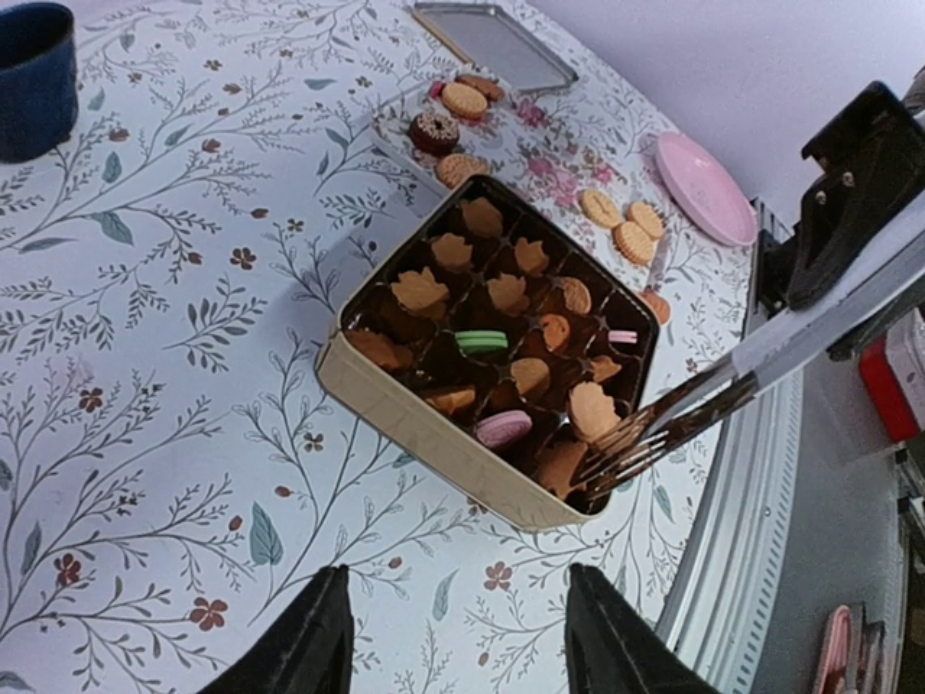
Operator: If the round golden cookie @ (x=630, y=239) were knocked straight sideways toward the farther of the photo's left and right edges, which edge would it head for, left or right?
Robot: left
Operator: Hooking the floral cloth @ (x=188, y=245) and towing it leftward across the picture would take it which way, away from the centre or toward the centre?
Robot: away from the centre
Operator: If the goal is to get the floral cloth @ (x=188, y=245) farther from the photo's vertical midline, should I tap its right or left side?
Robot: right
